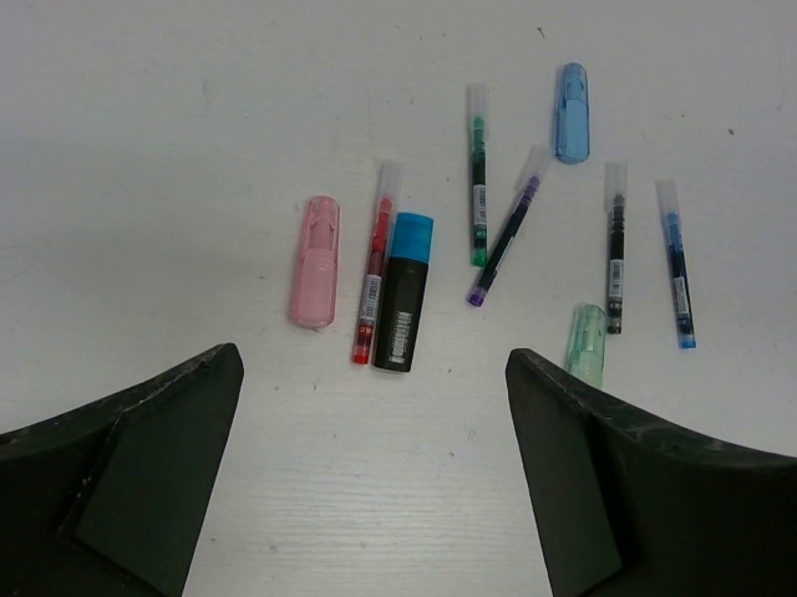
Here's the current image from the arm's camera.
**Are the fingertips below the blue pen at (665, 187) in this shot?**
yep

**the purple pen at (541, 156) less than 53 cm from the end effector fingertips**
yep

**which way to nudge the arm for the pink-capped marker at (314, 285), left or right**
left

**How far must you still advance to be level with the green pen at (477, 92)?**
around 28 cm

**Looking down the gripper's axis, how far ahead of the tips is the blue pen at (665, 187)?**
around 26 cm

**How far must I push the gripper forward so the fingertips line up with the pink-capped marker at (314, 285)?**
around 12 cm

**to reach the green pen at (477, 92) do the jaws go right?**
yep

